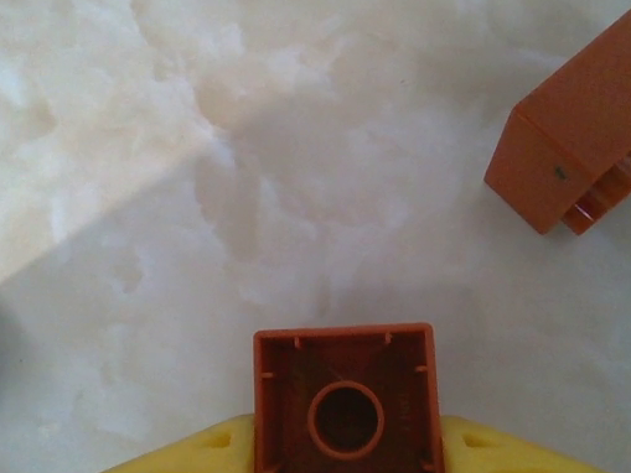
The distance from the orange-brown brick @ <347, 421> to the spot at <279, 359> is 0.7 in.
The camera is separated from the orange-brown brick @ <347, 421> by 3.4 in.
Relative to the camera, the spot at <88, 453> sits at a depth of 4.3 in.
